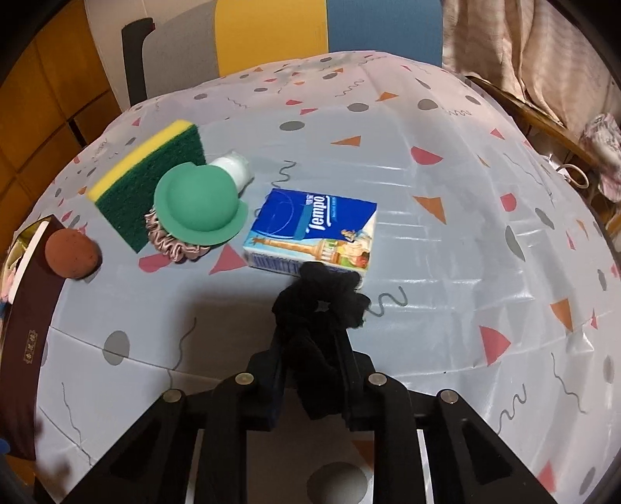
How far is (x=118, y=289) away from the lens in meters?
0.149

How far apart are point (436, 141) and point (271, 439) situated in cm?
29.0

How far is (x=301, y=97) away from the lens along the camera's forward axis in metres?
0.334

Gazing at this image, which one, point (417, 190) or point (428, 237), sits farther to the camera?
point (417, 190)

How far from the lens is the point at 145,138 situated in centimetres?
34.5

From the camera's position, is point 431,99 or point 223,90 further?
point 223,90

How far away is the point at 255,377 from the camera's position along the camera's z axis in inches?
3.02

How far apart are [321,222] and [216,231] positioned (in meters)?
0.076

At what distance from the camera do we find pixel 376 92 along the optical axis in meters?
0.277

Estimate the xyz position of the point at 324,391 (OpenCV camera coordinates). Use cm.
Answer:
(0.7, 5.2, 9.3)

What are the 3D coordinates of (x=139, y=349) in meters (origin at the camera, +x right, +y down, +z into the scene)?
(-0.114, 0.053, 0.125)

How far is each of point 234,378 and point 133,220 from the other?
0.509 feet

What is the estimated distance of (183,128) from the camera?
0.477 feet

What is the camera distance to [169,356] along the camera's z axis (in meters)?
0.123

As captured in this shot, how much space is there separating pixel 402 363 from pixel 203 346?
0.114m

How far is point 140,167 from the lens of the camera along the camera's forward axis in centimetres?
12.9

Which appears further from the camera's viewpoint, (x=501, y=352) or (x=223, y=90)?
(x=223, y=90)
